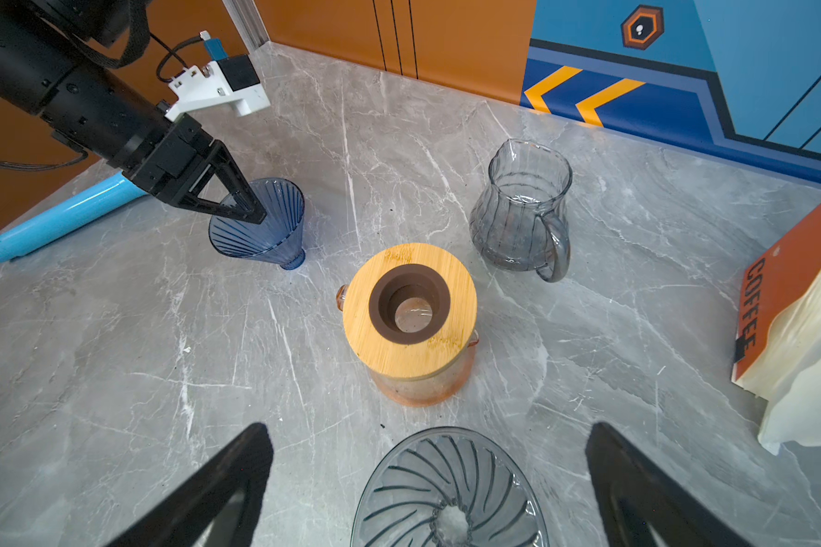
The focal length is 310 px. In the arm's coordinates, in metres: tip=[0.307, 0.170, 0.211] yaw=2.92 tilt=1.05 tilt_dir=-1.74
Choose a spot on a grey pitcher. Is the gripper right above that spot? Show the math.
Grey pitcher: pixel (519, 214)
Going straight down, the gripper lands at: (446, 459)
Error right in the image ~ 0.073 m
Error up in the image ~ 0.182 m
Image right, in the arm's axes = (cos(yaw), sin(yaw)) = (cos(2.92), sin(2.92)) = (-0.976, 0.220)
Image up, in the arm's axes = (-sin(yaw), cos(yaw)) = (-0.220, -0.976)
Move = error right * image right + error up * image up = 0.073 * (-0.976, 0.220) + 0.182 * (-0.220, -0.976) = (-0.111, -0.162) m
Goal = tip + move = (0.307, 0.170) + (-0.111, -0.162) = (0.196, 0.008) m
Length of the move = sqrt((-0.111)**2 + (-0.162)**2) = 0.196 m
Lined up (within 0.02 m)? 0.196 >= 0.02, so no
